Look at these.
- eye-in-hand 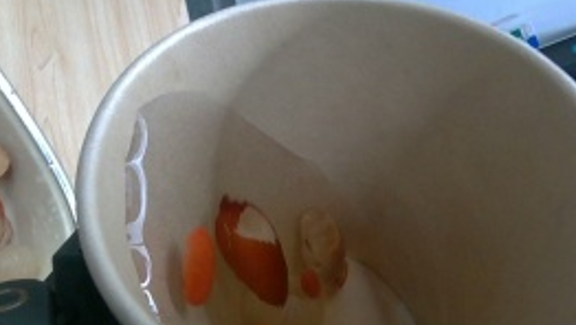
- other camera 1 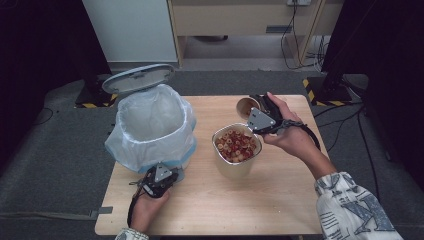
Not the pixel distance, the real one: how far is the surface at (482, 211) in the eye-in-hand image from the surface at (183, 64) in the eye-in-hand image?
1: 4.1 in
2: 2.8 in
2
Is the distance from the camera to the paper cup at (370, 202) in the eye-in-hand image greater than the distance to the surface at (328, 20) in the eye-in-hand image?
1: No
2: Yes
2
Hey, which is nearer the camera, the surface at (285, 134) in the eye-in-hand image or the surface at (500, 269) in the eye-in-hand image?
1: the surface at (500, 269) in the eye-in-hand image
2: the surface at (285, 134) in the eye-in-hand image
1
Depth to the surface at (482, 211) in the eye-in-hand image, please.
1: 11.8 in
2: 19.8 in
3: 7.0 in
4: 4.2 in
4
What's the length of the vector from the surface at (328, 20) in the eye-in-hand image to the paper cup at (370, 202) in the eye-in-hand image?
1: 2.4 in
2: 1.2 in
1
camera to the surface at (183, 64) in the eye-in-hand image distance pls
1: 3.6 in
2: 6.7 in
1
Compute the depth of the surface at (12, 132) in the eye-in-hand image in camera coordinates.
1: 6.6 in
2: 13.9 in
1
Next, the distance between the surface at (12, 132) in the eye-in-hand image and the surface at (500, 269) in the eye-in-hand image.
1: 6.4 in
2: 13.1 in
1
